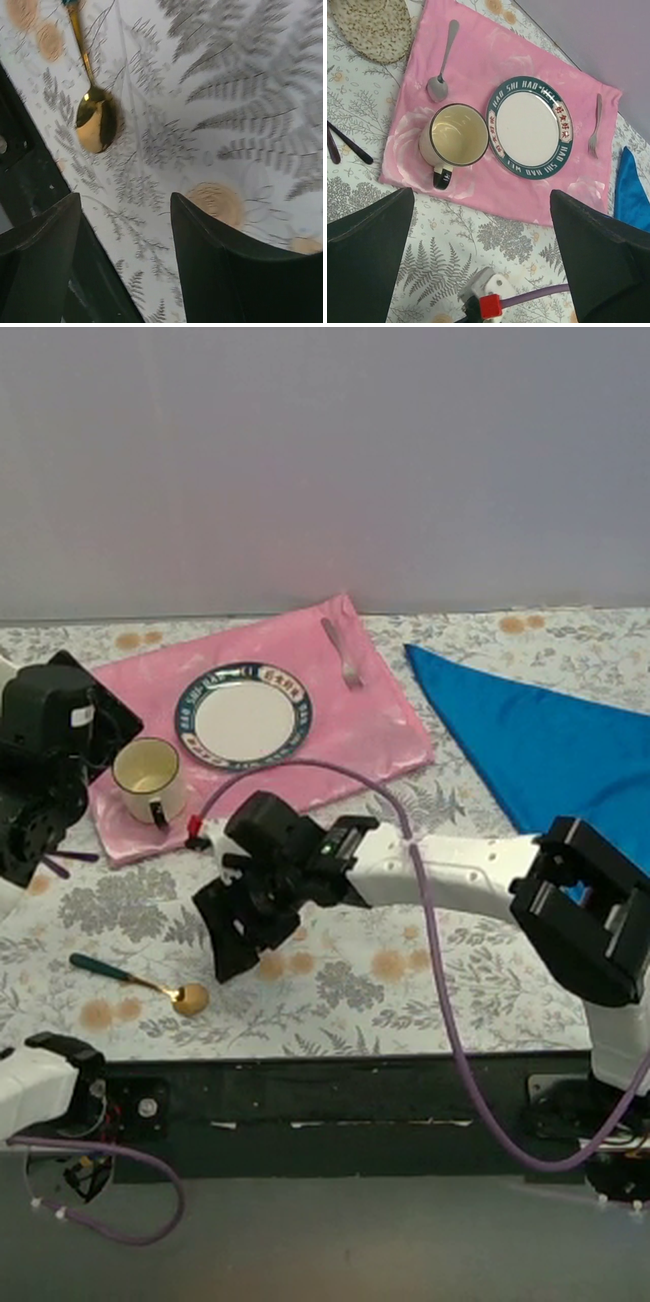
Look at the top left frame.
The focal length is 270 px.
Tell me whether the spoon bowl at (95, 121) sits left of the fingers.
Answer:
Yes
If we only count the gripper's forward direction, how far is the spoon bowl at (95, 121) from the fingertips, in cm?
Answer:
6.3 centimetres
